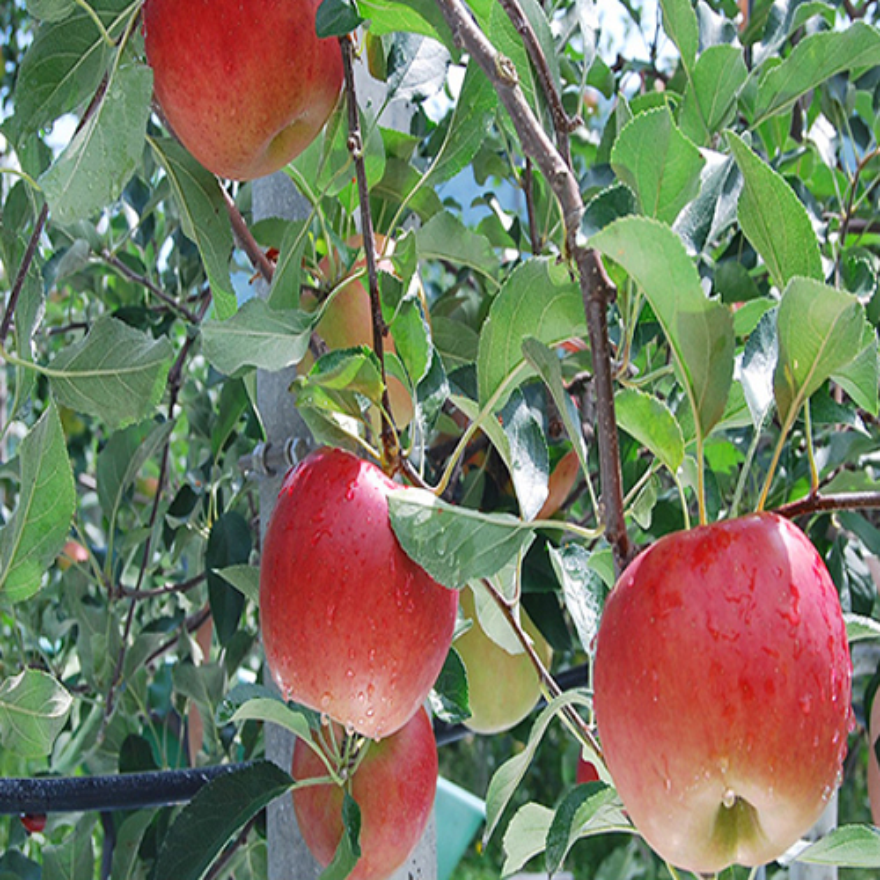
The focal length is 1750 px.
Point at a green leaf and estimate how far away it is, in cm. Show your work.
Position in the image: (678, 310)
Endpoints: (629, 217), (722, 414)
Apparent span = √((722 - 629)² + (414 - 217)²) = 218 px
Actual span ≈ 5.8 cm
Distance from the camera = focal length × actual span / apparent span = 1750 × 5.8 / 218 = 46.6 cm
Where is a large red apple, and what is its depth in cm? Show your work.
Position in the image: (726, 690)
Endpoints: (715, 870), (733, 521)
Apparent span = √((733 - 715)² + (870 - 521)²) = 349 px
Actual span ≈ 9.1 cm
Distance from the camera = focal length × actual span / apparent span = 1750 × 9.1 / 349 = 45.6 cm
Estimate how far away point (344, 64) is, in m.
0.585
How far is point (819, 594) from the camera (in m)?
0.467
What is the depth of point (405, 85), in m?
0.650
